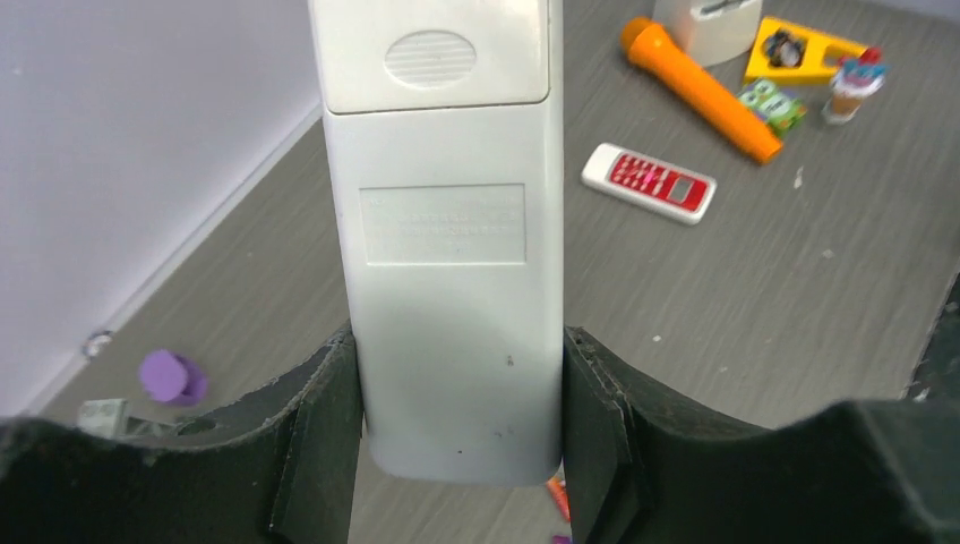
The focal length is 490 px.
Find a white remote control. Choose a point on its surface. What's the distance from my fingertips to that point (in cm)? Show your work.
Where the fingertips would meet: pixel (469, 333), depth ≈ 14.9 cm
White remote control: pixel (648, 181), depth ≈ 51.5 cm
Ahead = object depth − fingertip depth = 51.5 − 14.9 = 36.6 cm
Right of the fingertips ≈ 18.1 cm
Down from the fingertips ≈ -11.5 cm
Distance = √(ahead² + right² + down²) = √(36.6² + 18.1² + (-11.5)²) = 42.4 cm
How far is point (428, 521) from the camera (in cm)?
42.8
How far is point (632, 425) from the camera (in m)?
0.08
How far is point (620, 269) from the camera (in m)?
0.50
